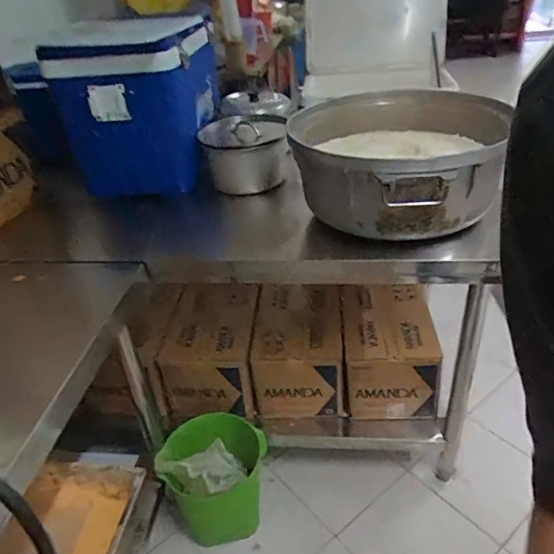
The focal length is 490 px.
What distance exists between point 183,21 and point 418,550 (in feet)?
4.953

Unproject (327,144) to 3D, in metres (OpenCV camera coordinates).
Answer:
(0.117, -0.309, 1.147)

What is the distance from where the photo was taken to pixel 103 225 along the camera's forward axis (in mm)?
1500

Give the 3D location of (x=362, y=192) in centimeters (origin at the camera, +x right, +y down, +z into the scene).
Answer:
(16.1, -16.0, 93.1)

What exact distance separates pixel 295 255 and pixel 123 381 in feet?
2.206

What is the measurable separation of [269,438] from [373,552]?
40.1 cm

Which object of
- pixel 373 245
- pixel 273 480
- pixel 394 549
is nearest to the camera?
pixel 373 245

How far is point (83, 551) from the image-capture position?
1143 millimetres

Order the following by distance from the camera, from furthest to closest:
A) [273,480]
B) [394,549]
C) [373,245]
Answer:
[273,480], [394,549], [373,245]

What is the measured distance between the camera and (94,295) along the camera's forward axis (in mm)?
1431

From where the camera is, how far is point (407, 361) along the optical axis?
1307 mm

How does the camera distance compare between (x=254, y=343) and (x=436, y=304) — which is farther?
(x=254, y=343)

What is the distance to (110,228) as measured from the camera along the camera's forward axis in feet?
4.962

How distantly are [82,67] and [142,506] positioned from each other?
42.18 inches

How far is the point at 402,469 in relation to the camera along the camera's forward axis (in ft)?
4.833

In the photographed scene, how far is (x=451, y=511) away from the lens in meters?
1.362

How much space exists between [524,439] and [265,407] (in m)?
0.782

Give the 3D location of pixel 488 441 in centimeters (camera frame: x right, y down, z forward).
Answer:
(64.1, 49.8, 149.2)

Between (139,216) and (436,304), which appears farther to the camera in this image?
(139,216)

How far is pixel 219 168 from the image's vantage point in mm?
1225

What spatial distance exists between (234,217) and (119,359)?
573mm

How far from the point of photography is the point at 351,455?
1542 mm

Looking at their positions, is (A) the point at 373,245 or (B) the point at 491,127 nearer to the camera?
(A) the point at 373,245
